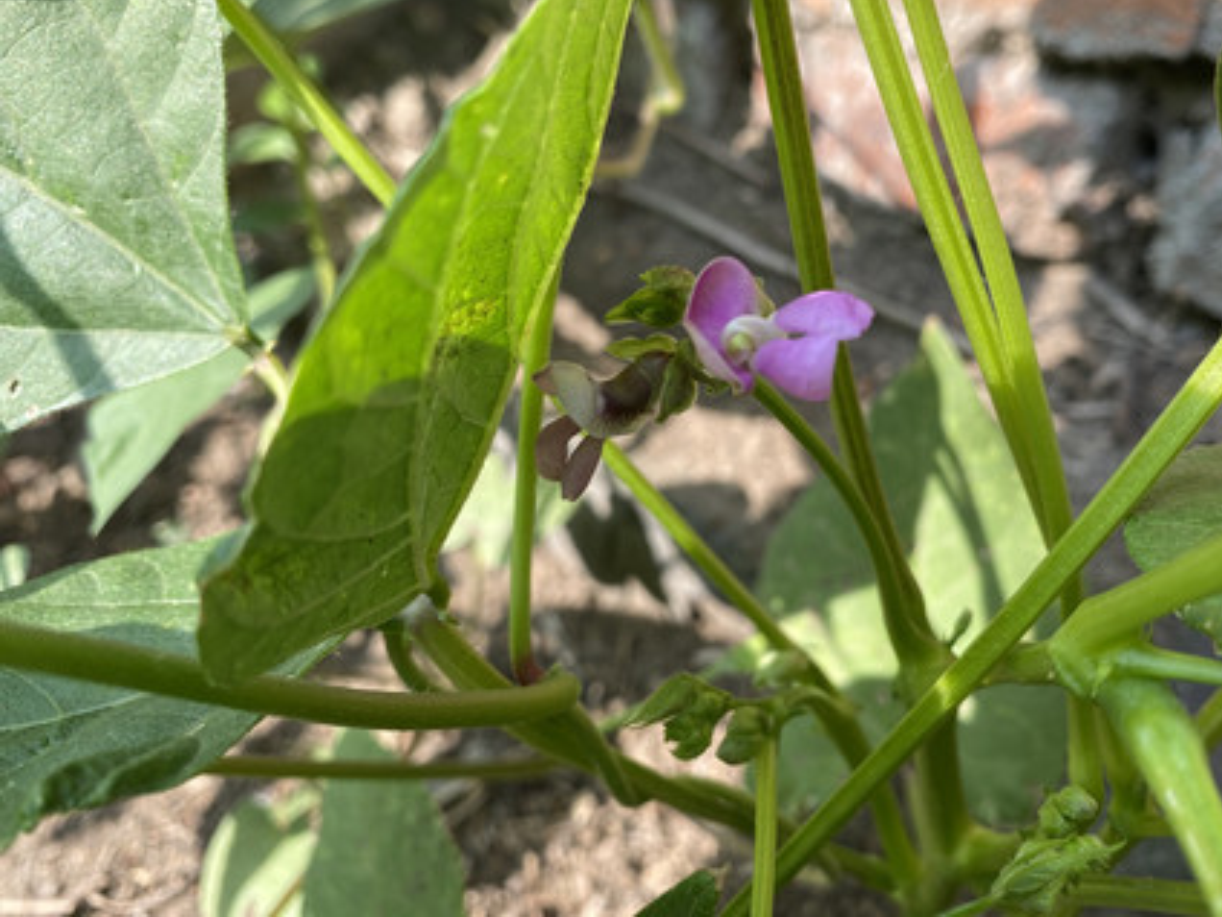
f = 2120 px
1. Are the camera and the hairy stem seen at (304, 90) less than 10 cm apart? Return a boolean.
False
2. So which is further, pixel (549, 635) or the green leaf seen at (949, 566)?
pixel (549, 635)
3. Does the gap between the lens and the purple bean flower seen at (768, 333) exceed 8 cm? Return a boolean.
True
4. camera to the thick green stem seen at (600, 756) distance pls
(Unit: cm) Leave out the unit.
23.8
